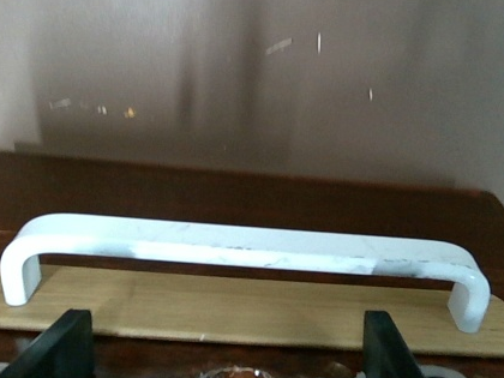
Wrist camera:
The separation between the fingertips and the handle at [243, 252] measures 34 millimetres.
